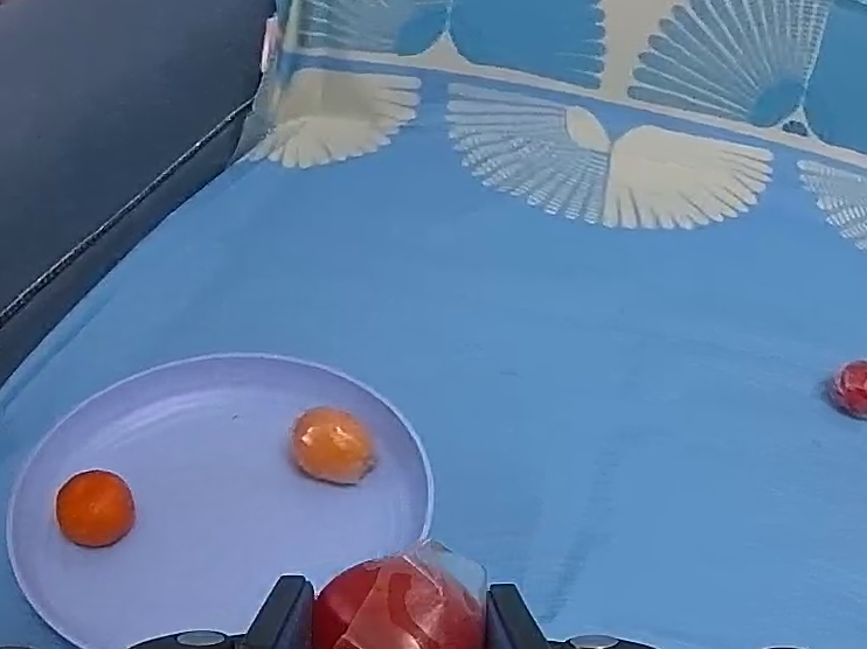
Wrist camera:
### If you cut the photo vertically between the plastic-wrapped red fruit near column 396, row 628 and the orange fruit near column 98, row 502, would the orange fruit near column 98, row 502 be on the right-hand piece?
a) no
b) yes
a

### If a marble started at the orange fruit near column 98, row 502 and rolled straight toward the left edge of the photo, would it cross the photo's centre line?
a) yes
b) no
b

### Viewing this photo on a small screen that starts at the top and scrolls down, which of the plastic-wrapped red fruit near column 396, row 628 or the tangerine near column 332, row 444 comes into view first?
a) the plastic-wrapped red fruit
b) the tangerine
b

